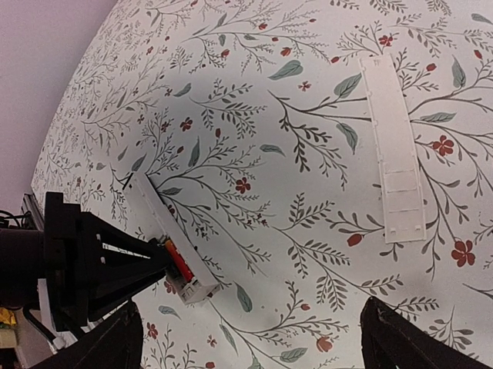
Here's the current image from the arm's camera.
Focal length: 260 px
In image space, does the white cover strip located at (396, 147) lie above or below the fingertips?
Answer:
above
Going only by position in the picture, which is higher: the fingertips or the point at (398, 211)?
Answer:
the point at (398, 211)
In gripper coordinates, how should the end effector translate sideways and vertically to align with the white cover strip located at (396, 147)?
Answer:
4.1 in to the right; 1.5 in up
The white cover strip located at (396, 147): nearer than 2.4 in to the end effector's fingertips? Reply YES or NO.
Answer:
NO
